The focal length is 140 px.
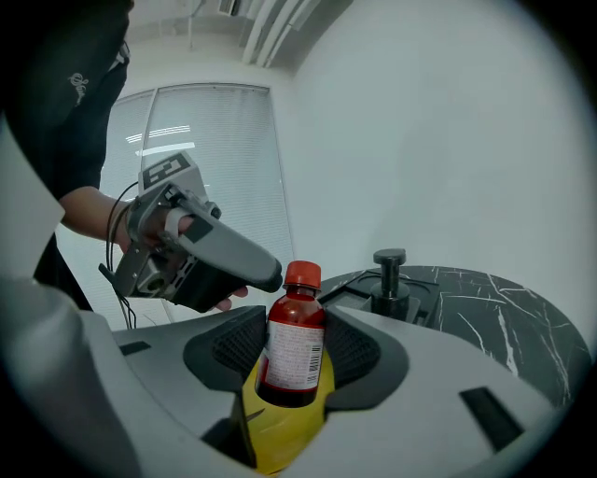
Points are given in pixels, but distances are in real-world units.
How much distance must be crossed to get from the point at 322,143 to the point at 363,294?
87.3cm

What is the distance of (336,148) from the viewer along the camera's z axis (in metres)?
0.72

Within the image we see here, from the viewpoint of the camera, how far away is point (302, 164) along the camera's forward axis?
3.048 feet

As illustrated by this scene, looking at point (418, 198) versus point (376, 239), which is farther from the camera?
point (376, 239)

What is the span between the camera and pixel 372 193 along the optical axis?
0.63 meters

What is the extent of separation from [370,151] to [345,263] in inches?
24.77

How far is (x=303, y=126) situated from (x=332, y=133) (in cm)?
28.1

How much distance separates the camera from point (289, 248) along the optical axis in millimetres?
1127

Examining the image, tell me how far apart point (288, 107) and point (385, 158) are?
945mm

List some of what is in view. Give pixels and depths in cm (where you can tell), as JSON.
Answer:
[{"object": "window blinds", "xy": [224, 130]}, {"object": "small bottle", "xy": [291, 345], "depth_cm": 7.7}]

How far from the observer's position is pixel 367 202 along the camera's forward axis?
0.66 metres

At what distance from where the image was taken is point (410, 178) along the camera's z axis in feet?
1.61

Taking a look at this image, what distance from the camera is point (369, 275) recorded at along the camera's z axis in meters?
0.36

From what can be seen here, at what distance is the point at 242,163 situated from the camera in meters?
0.96

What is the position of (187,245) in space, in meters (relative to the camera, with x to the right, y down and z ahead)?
(-0.081, 0.005, 0.087)

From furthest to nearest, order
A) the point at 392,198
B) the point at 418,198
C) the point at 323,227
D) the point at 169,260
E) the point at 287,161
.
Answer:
the point at 287,161
the point at 323,227
the point at 392,198
the point at 418,198
the point at 169,260

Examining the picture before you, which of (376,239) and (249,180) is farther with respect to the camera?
(249,180)

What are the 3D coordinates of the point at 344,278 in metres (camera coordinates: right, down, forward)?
(0.186, 0.166, 0.539)
